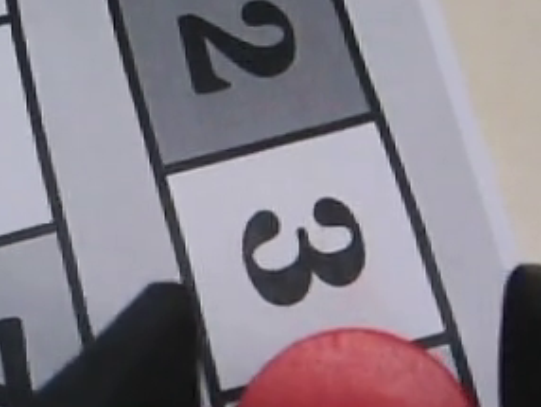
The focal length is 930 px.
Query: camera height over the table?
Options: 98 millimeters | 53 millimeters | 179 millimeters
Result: 179 millimeters
